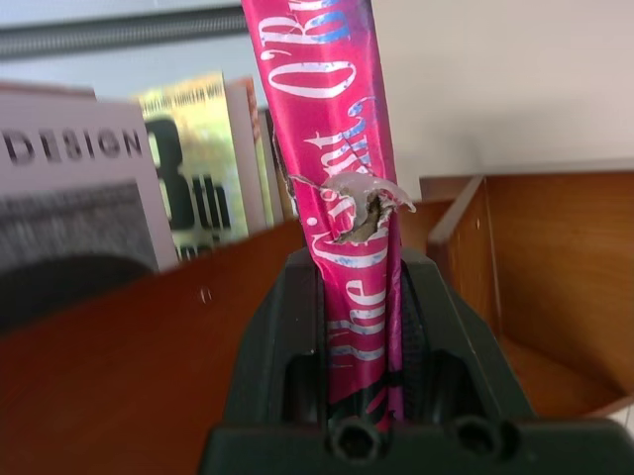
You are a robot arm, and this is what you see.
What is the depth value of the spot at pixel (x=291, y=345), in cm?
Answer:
About 6.4 cm from the camera.
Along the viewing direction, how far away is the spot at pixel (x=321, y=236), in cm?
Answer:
Roughly 7.5 cm from the viewpoint.
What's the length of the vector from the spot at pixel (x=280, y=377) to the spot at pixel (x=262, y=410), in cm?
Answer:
Roughly 0.6 cm.
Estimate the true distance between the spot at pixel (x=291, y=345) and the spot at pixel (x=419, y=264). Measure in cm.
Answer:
Straight line: 3.2 cm.
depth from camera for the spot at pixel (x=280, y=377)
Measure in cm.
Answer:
6.1 cm or so.
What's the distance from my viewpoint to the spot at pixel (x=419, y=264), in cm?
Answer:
About 8.0 cm from the camera.
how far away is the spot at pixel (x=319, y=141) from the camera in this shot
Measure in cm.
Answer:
Roughly 7.1 cm from the viewpoint.
